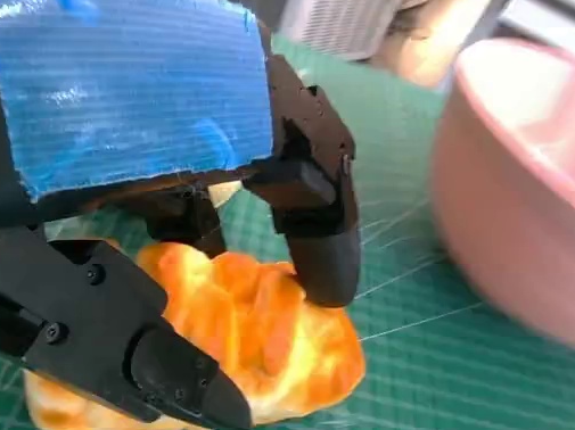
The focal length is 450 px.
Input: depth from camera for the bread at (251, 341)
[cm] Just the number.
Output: 13.9
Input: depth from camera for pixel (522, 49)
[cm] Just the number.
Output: 27.0
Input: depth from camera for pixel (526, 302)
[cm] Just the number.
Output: 20.4
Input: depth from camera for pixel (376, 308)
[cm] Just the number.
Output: 22.0
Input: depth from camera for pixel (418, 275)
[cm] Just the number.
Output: 24.6
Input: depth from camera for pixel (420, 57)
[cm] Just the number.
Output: 233.4
